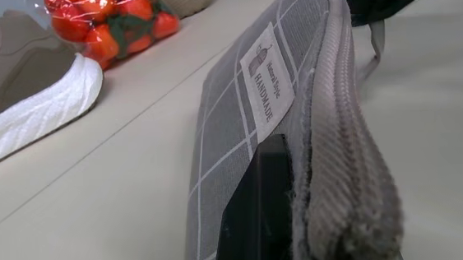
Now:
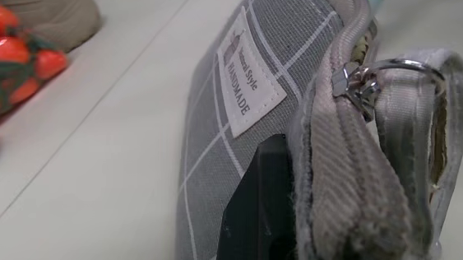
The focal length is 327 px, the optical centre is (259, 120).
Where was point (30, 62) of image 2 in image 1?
[150, 21]
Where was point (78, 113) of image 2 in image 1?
[182, 72]
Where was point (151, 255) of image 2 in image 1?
hidden
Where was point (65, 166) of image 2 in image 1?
[164, 113]
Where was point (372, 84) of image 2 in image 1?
moved
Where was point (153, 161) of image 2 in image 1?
hidden
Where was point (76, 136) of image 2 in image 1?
[177, 91]
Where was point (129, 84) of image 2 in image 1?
hidden
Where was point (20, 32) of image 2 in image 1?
out of view
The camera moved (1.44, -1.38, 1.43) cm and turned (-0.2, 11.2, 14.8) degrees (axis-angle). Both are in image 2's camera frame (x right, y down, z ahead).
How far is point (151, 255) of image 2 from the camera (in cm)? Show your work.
Same point in image 1: hidden, so can't triangulate
Depth ≈ 14.7 cm
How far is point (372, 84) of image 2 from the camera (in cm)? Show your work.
Same point in image 1: it moved, so can't triangulate
Depth ≈ 6.5 cm
